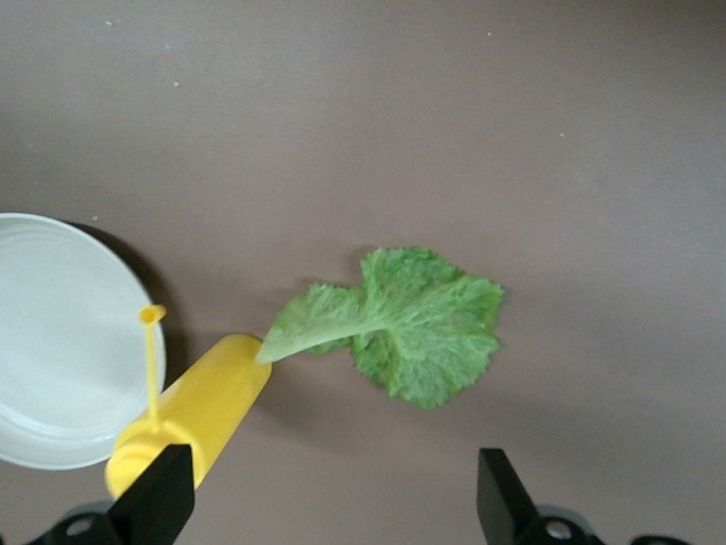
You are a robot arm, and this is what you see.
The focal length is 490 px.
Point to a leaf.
column 400, row 322
